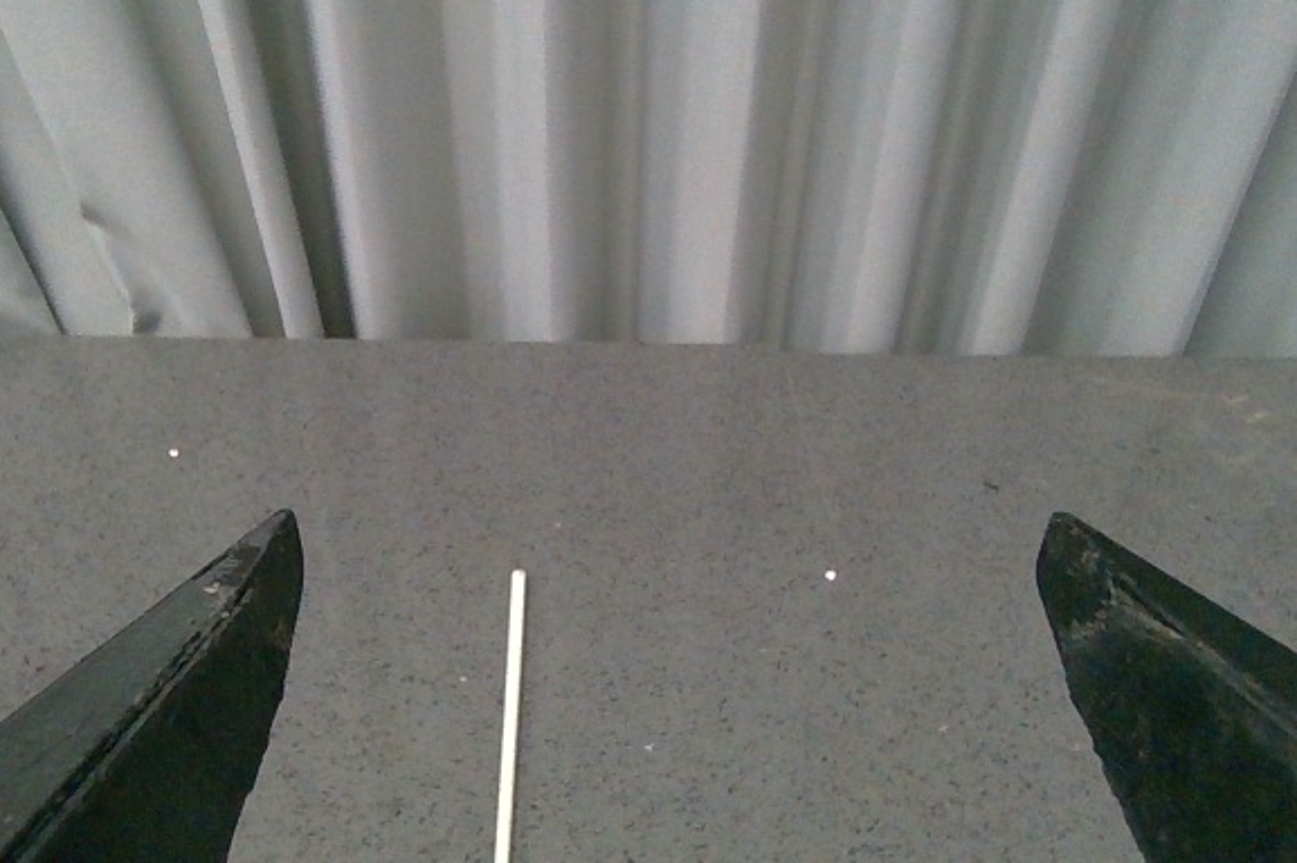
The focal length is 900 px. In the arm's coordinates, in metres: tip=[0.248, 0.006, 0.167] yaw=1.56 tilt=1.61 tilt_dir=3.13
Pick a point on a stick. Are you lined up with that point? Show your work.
Stick: pixel (520, 576)
Going straight down, the gripper lands: below the picture
Error right in the picture ≈ -0.046 m
Error up in the picture ≈ 0.287 m
Picture right, in the arm's axes = (cos(yaw), sin(yaw)) = (cos(1.56), sin(1.56)) = (0.011, 1.000)
Picture up, in the arm's axes = (-sin(yaw), cos(yaw)) = (-1.000, 0.011)
Move = error right × picture right + error up × picture up = -0.046 × (0.011, 1.000) + 0.287 × (-1.000, 0.011) = (-0.288, -0.043) m
New position = tip + move = (0.248, 0.006) + (-0.288, -0.043) = (-0.040, -0.037) m
Distance to move = √((-0.288)² + (-0.043)²) = 0.291 m
Lined up (within 0.02 m)? 0.291 ≥ 0.02, so no
